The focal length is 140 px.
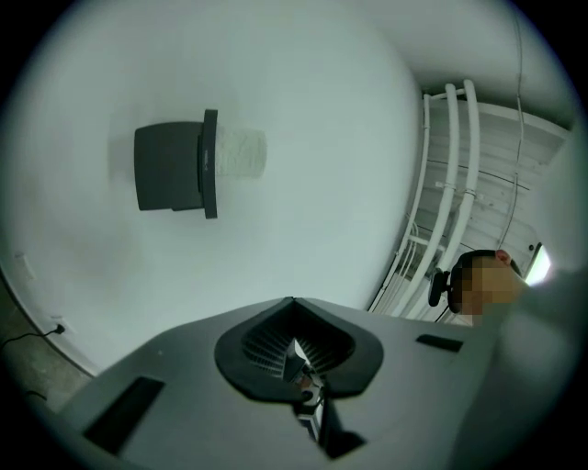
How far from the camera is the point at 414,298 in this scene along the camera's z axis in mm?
1066

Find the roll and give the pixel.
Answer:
(243, 154)

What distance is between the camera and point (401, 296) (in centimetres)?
108.6

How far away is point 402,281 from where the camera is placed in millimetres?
1099
